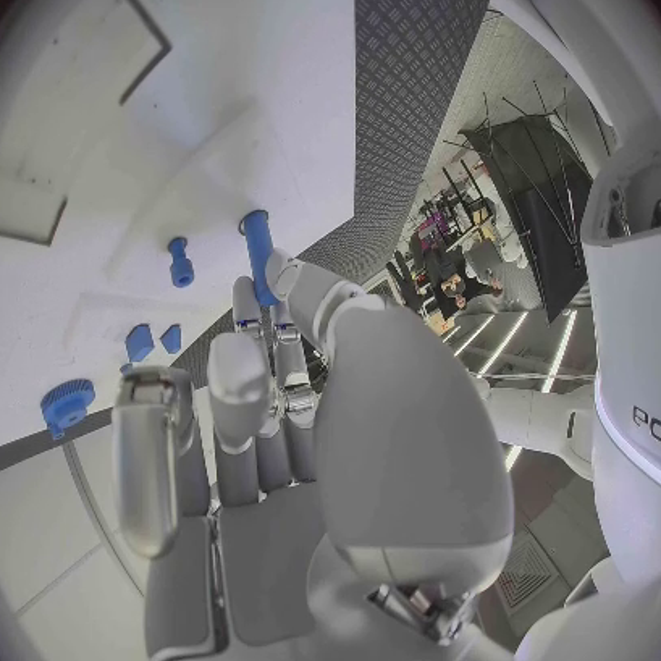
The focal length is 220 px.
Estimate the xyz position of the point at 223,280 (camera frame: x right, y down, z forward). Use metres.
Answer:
(-0.094, -0.037, 0.178)

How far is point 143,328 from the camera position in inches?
5.26

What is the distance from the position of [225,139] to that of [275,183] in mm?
47

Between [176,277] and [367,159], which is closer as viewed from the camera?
[176,277]

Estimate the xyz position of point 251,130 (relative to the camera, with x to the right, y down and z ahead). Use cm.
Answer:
(-3.7, -7.6, 8.3)

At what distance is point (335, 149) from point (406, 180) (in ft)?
0.429

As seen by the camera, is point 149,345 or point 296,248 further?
point 296,248

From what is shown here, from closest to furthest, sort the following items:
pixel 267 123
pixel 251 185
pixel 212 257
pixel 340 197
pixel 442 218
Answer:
pixel 267 123, pixel 251 185, pixel 212 257, pixel 340 197, pixel 442 218

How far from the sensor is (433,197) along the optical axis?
98.44 inches

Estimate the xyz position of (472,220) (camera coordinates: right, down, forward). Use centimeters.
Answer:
(162.3, -103.9, 208.9)

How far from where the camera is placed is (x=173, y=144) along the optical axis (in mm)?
62

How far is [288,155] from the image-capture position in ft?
0.365

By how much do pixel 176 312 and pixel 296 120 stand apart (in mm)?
155

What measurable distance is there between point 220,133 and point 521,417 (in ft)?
1.641

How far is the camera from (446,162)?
1.769m

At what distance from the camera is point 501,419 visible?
1.068 ft

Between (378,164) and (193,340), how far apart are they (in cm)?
26.0

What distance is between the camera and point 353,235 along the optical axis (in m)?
0.289

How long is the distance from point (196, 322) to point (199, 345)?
85mm

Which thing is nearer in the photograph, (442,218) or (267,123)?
(267,123)

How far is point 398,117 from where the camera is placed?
128 mm

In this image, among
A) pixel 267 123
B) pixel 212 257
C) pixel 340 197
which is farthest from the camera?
pixel 340 197

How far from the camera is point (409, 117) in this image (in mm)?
131
